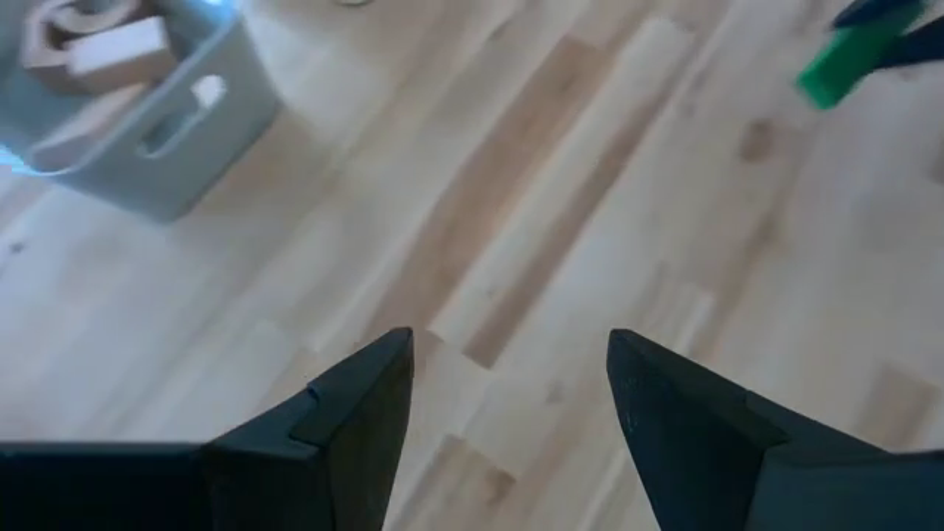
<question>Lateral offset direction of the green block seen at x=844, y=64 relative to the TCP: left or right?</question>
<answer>right</answer>
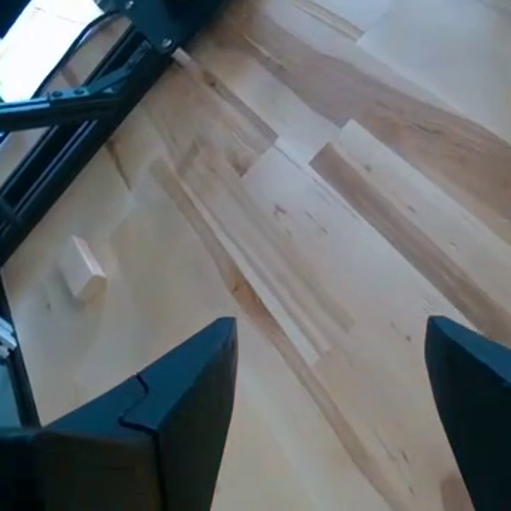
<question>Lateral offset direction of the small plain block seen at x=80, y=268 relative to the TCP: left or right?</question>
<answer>left</answer>
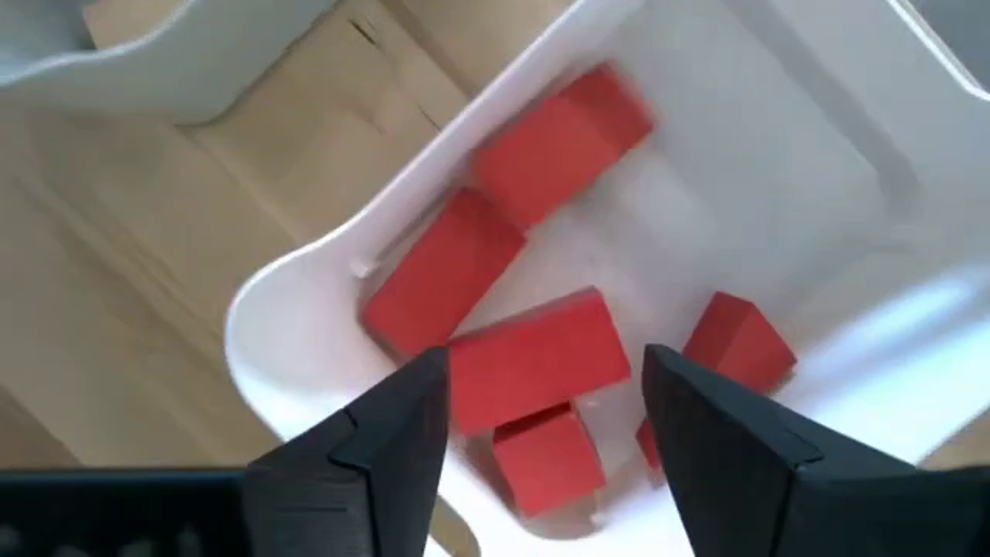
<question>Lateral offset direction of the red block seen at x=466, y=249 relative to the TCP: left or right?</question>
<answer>left</answer>
